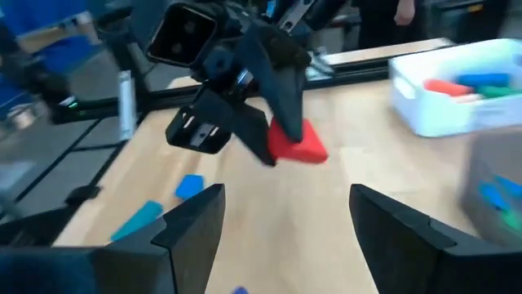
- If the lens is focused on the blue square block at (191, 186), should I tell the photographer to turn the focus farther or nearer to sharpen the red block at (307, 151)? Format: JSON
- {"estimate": "nearer"}
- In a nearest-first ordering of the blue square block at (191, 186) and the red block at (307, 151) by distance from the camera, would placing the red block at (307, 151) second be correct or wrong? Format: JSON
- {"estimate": "wrong"}
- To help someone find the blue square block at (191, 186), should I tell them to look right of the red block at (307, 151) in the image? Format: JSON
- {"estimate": "no"}
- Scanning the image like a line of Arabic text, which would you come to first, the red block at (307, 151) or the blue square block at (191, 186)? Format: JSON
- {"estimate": "the red block"}
